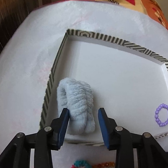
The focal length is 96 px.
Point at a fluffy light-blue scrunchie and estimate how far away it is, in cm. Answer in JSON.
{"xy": [77, 103], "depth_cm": 11.8}
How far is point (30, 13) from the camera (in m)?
0.253
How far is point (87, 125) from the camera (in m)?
0.120
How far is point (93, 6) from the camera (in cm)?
24.4
